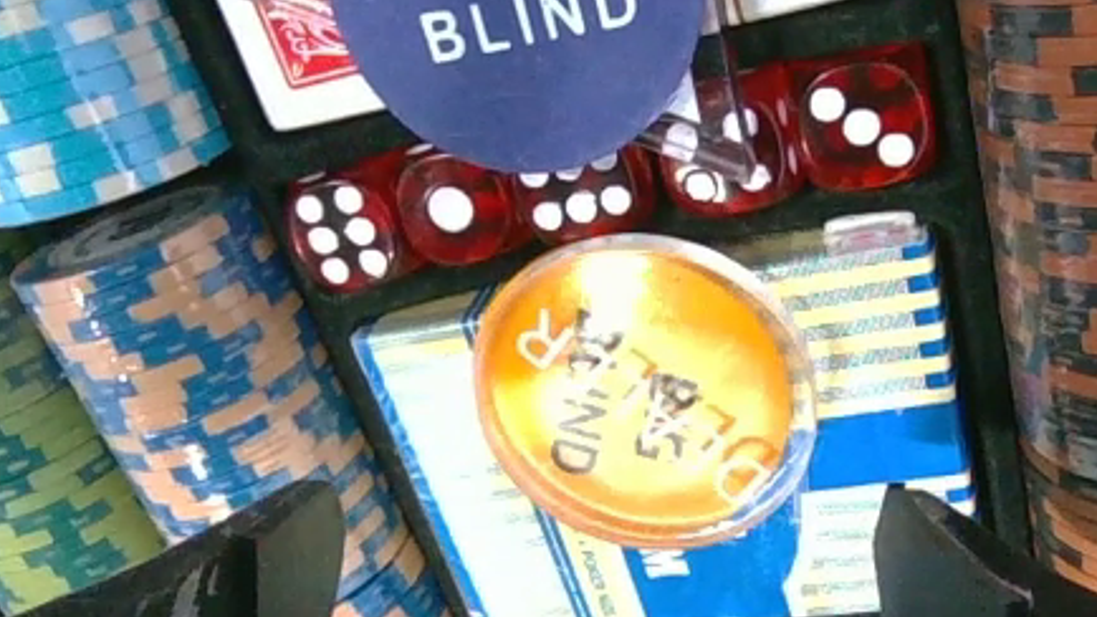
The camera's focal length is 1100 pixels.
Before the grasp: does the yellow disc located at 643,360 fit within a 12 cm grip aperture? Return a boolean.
True

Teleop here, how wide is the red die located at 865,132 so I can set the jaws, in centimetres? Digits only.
1.7

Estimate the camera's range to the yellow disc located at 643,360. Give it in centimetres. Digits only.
15.8

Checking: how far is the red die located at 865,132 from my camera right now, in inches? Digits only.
5.6

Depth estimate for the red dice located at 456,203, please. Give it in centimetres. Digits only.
15.8

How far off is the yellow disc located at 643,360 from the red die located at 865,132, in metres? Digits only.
0.044

